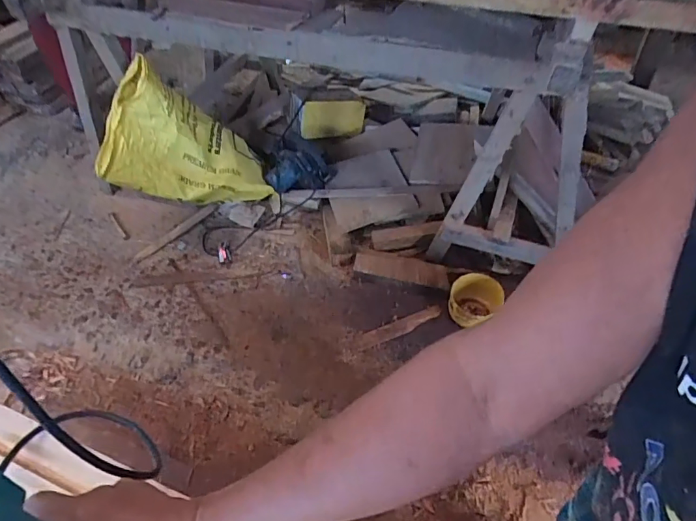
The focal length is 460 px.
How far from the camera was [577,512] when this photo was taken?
0.731 m

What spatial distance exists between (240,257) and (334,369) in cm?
56.1

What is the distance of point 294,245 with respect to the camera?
1668 mm

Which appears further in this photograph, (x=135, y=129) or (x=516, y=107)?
(x=135, y=129)

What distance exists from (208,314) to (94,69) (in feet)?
2.796

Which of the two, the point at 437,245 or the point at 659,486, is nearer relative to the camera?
the point at 659,486

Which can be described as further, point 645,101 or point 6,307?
point 645,101

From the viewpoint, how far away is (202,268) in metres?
1.603

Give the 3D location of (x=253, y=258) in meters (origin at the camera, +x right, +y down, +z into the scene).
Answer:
(-0.333, -0.006, 1.630)

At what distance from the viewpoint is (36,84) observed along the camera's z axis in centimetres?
213.2

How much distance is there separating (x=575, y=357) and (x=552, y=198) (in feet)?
4.517

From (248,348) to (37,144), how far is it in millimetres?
1468

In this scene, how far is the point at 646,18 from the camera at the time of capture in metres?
0.865

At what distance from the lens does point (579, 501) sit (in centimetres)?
73.2

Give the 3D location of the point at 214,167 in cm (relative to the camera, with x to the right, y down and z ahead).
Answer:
(-45.1, -31.4, 155.7)

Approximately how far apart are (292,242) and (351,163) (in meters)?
0.398

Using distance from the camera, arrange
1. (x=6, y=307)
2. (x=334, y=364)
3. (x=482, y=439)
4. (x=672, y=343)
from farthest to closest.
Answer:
(x=6, y=307)
(x=334, y=364)
(x=482, y=439)
(x=672, y=343)

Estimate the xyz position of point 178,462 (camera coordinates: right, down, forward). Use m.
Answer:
(-0.460, 0.547, 1.247)

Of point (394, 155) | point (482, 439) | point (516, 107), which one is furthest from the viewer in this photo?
point (394, 155)

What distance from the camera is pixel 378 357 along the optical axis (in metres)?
1.374

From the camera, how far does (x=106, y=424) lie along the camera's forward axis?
126.8 cm

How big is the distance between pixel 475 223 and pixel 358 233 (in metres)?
0.409

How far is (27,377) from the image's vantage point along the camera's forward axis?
4.446ft
